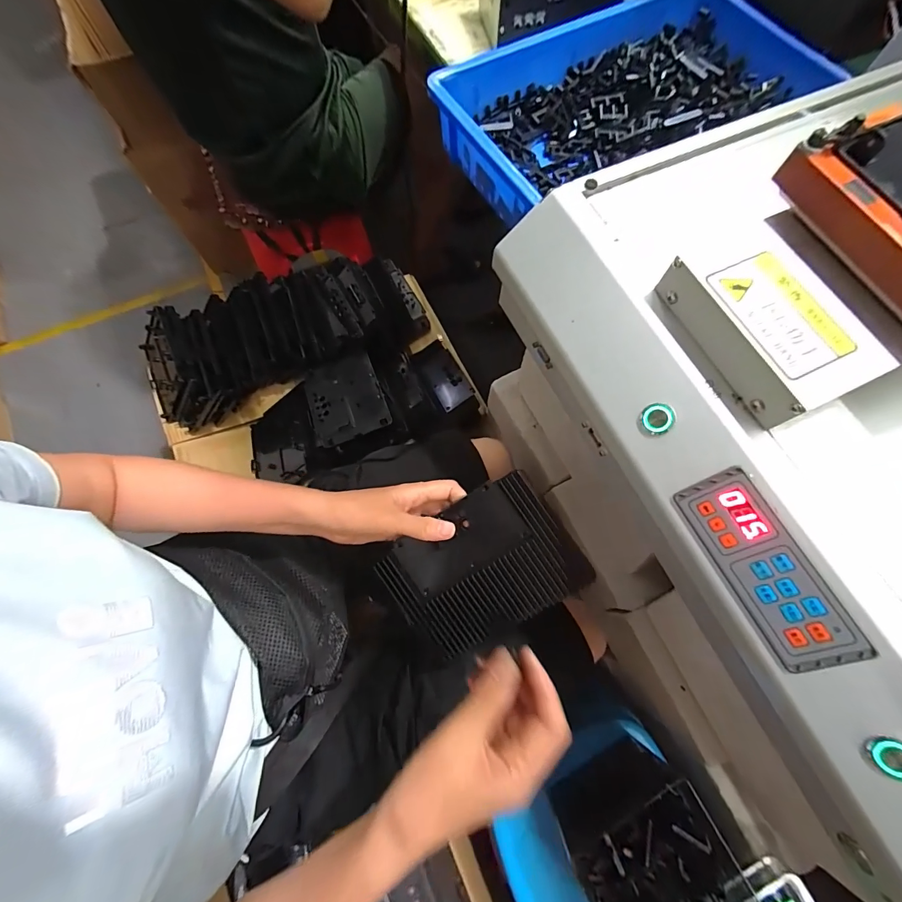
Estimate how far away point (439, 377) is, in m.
0.769
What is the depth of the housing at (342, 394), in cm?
73.4
